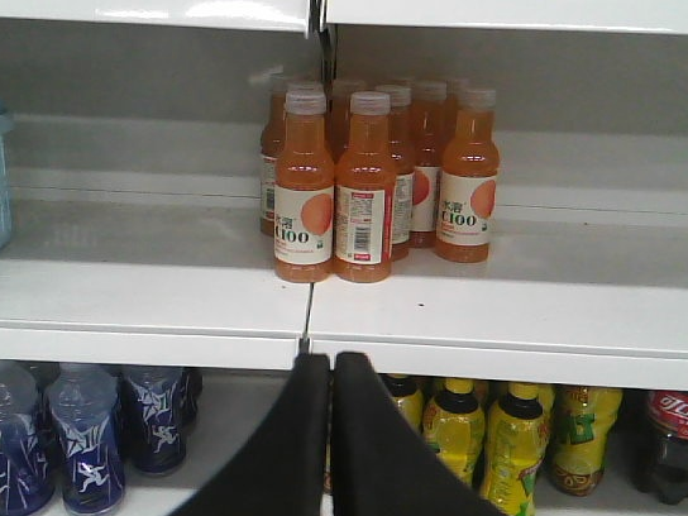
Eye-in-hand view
Roughly how far is the spot at pixel column 205, row 286 from the spot at pixel column 383, row 350 in the actual scene, in millimeters? Answer in JSON.
=> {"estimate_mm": 206}
Roughly how far is the spot at pixel column 611, row 367 from the spot at pixel column 535, row 294 in the actual scene, in millimeters? Answer in JSON.
=> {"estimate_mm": 121}
Roughly how far is the spot at pixel column 498, row 512 from the spot at pixel column 205, row 357 in the actual scene, in millimeters? Answer in JSON.
=> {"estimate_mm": 527}
Estimate depth: the spot at pixel column 383, row 350. Use millimeters. Answer in JSON.
=> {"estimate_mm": 569}
Depth order question: does the spot at pixel column 535, row 294 come after the spot at pixel column 498, row 512 going away from the camera? Answer in JSON.
=> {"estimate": true}
Is the spot at pixel column 205, row 357 more distant from the camera than 400 millimeters? Answer in JSON.
=> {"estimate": true}
From this vantage point, how far off is the spot at pixel column 205, row 286, in millimeters? Answer in JSON.
=> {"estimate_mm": 651}
is the spot at pixel column 239, row 402 more distant from the lens than the spot at pixel column 611, row 367
Answer in JSON.
=> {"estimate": true}
